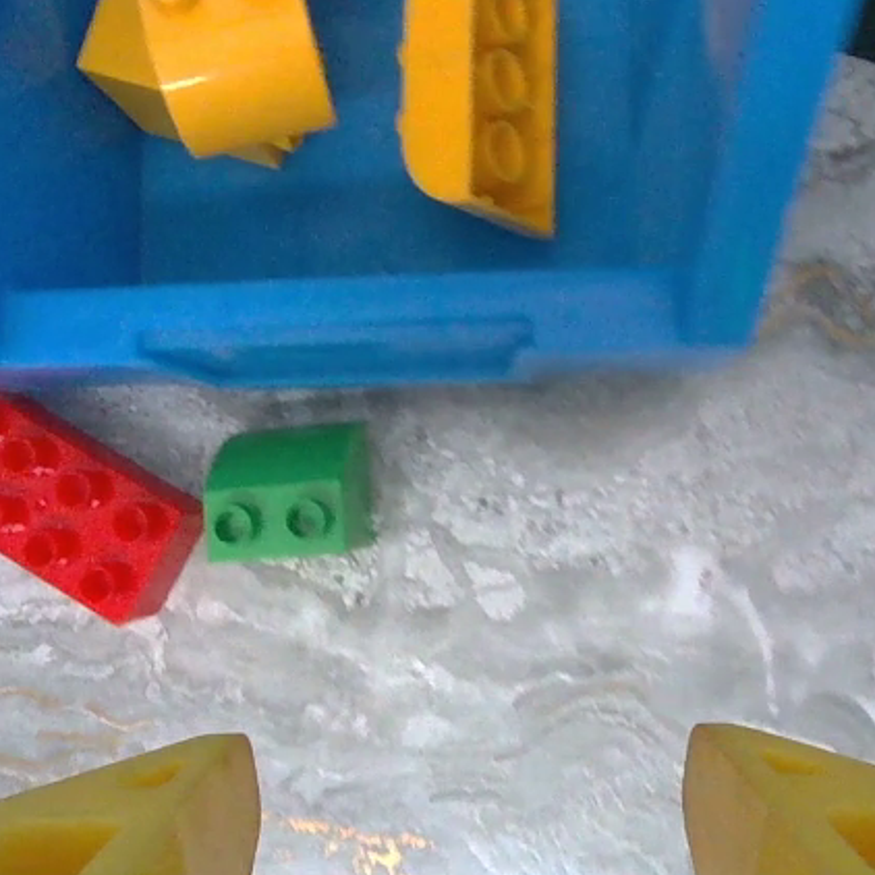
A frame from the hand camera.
Input: Which direction, left or right, should a viewer glance to move from the long red lego at pixel (57, 502) over to the orange-yellow lego at pixel (482, 21) in this picture?
Output: Right.
Input: If the orange-yellow lego at pixel (482, 21) tows the long red lego at pixel (57, 502) behind it, which way is the pair heading in the image, right or left?
Output: Right.
